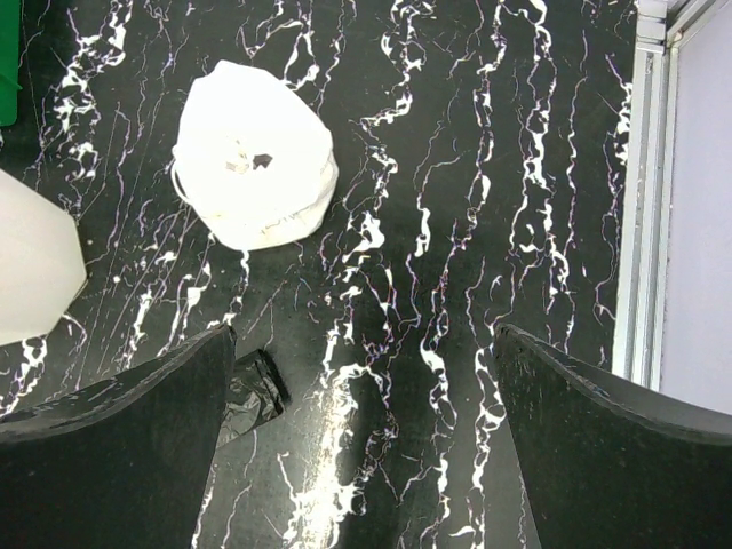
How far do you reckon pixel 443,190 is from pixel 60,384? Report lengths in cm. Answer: 42.7 centimetres
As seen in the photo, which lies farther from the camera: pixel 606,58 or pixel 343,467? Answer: Pixel 606,58
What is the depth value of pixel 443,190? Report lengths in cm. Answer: 47.0 centimetres
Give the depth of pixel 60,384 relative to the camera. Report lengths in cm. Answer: 42.9 centimetres
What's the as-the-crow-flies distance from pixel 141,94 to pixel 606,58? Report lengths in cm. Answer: 51.9 centimetres
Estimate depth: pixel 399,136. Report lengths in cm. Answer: 48.0 centimetres
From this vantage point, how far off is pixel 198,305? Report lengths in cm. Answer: 44.5 centimetres
